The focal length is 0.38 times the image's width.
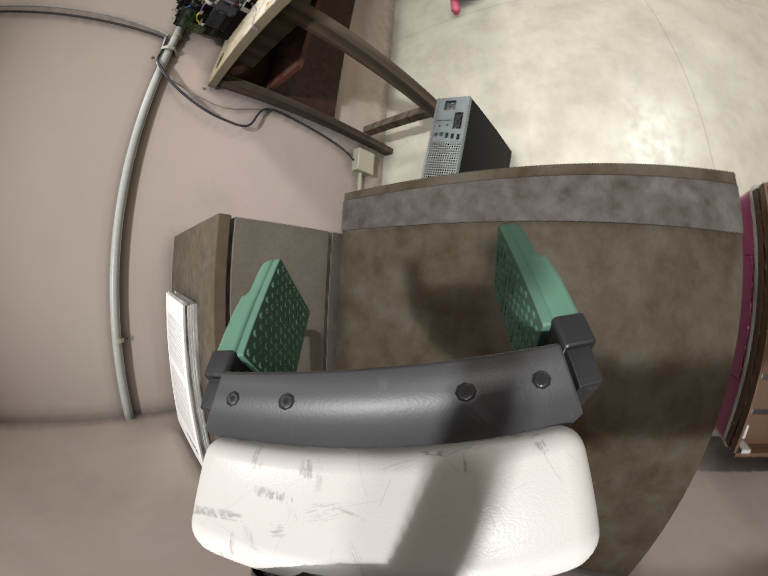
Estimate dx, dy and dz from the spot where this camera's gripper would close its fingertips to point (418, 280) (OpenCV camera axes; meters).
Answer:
(0.040, -0.003, 0.237)

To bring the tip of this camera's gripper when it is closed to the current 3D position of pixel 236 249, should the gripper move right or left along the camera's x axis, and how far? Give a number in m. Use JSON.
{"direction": "left", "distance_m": 0.191}

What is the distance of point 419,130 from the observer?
39.75 inches

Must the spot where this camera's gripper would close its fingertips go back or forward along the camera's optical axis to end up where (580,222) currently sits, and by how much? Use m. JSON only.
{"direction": "forward", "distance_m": 0.109}

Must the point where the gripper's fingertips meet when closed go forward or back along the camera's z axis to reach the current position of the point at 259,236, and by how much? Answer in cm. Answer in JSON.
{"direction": "forward", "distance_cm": 22.7}

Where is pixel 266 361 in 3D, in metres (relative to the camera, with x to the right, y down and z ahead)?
(-0.045, 0.028, 0.102)

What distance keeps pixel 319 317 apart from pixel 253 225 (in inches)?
6.97

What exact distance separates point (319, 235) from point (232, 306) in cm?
17.3

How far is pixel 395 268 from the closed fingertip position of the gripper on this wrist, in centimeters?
26.2

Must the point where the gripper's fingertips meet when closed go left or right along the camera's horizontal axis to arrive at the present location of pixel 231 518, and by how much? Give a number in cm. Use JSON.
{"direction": "left", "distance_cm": 3.8}

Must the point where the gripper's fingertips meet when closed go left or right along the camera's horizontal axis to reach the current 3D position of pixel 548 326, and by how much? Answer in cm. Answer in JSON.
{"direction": "right", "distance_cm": 4.4}

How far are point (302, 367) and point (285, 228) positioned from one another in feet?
0.70

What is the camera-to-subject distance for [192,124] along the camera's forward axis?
55.1 cm

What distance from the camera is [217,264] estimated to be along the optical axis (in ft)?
1.04

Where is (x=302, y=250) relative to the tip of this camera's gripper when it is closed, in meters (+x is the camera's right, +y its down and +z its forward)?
(-0.124, -0.049, 0.283)

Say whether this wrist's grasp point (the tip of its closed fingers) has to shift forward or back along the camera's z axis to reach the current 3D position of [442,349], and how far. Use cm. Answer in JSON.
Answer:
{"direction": "forward", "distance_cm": 21.4}

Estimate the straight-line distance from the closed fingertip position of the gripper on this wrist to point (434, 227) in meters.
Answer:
0.24

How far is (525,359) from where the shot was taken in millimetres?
61

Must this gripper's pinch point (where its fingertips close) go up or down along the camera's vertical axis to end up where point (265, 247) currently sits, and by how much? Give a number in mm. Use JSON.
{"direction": "up", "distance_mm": 48}

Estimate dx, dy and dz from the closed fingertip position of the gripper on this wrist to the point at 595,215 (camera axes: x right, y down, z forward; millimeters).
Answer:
(205, -65, 96)
